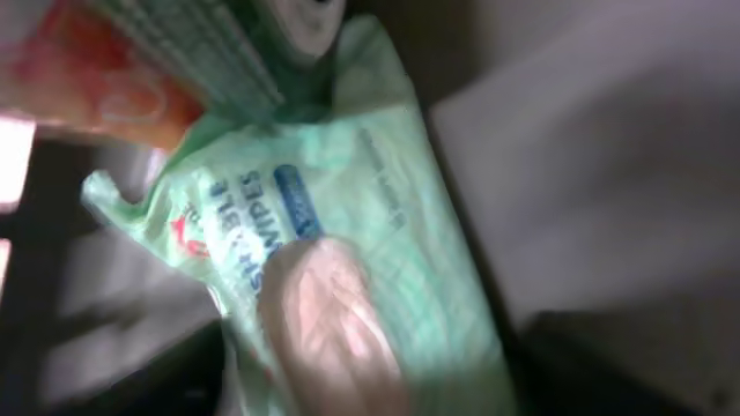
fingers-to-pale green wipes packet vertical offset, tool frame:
4.3 centimeters up
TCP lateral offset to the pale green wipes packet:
2.1 centimeters to the left
